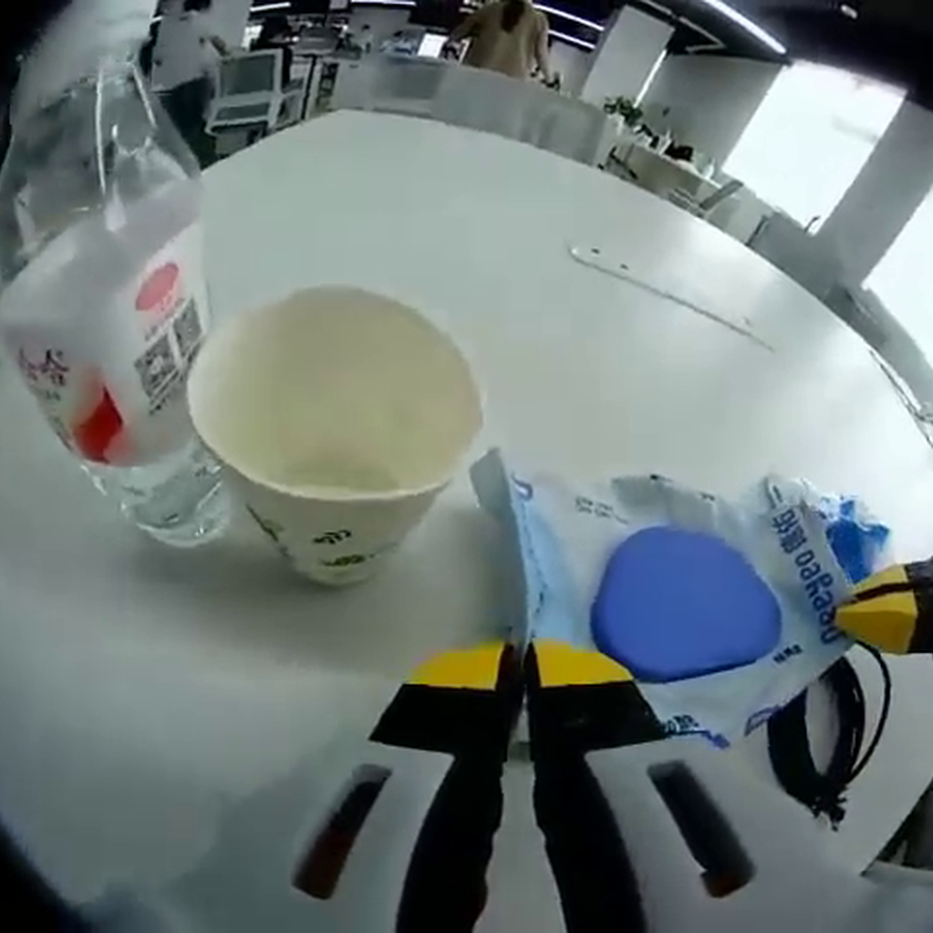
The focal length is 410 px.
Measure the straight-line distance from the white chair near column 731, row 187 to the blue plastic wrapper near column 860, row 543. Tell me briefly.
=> 116.9 inches or so.
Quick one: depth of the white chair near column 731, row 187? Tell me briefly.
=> 82.3 inches or so.
